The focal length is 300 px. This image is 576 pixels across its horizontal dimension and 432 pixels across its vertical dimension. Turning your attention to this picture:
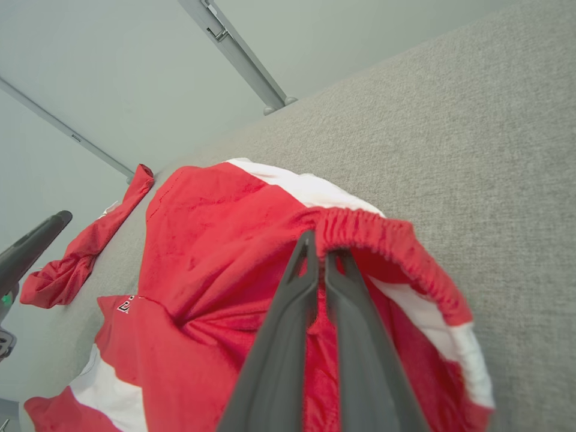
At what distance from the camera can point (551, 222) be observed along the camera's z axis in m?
0.103

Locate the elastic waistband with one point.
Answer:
(383, 234)

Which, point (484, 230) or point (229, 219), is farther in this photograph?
point (229, 219)

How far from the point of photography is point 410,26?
479 millimetres

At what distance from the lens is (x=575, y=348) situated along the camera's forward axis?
0.082m

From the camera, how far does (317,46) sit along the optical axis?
0.575 meters

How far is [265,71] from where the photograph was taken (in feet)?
2.202

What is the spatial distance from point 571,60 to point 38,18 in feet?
3.564

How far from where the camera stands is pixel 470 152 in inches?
5.61

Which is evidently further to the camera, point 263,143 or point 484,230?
point 263,143

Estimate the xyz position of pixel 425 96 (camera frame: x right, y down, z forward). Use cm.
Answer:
(9.3, -8.0, 19.2)

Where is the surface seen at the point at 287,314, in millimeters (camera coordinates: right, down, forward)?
(0, 23, 71)

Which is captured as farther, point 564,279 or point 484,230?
point 484,230

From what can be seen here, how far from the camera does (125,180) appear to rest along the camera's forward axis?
136.1cm

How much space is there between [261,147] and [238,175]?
8.6 cm

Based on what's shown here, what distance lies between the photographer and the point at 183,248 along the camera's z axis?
9.80 inches

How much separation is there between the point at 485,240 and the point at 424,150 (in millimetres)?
68

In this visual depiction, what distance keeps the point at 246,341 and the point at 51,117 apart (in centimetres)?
140.4
